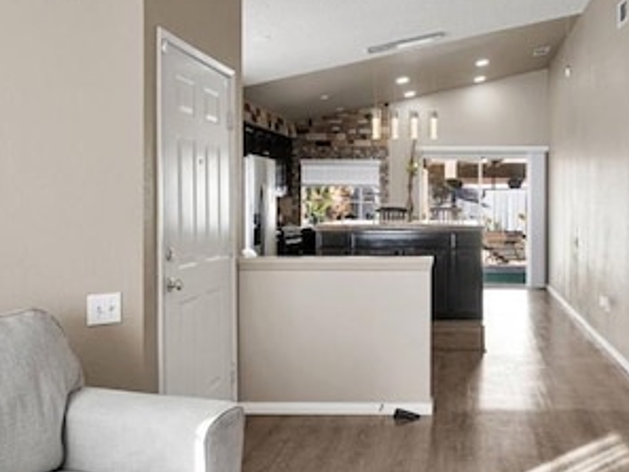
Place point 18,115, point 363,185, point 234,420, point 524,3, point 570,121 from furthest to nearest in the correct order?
point 363,185
point 570,121
point 524,3
point 18,115
point 234,420

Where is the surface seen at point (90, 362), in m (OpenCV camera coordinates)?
(-0.90, 0.52, 3.00)

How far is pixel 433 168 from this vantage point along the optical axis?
1037 cm

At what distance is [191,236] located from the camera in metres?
3.60

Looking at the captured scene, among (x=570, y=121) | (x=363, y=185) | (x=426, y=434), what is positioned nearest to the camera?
(x=426, y=434)

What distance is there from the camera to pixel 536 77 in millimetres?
9407

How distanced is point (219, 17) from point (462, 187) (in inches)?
284

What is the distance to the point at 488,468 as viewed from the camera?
324 cm

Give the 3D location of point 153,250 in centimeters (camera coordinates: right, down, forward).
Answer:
(-69, 6, 314)

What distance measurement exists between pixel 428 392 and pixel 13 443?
252 cm

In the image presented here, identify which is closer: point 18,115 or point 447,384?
point 18,115

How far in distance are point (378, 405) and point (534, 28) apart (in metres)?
4.77

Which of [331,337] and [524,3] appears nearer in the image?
[331,337]

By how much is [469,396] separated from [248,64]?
4.03m

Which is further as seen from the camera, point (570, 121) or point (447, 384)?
point (570, 121)

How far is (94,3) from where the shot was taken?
291cm

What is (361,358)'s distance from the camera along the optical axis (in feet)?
13.8

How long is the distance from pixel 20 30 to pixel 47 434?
1.56m

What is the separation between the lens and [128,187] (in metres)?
2.99

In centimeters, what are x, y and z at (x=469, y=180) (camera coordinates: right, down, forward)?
(251, -89, 1051)

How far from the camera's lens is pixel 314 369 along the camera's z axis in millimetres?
4260

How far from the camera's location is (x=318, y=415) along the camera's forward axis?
420 centimetres

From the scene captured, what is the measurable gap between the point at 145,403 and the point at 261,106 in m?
6.74
